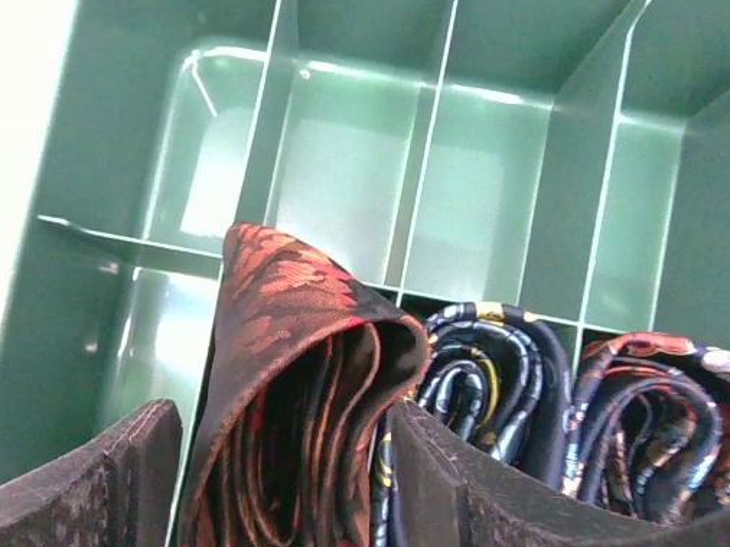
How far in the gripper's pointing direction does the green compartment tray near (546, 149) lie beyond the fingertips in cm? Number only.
14.5
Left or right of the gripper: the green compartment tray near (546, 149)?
right
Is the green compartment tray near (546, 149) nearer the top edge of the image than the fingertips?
yes
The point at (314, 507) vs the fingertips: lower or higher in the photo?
lower
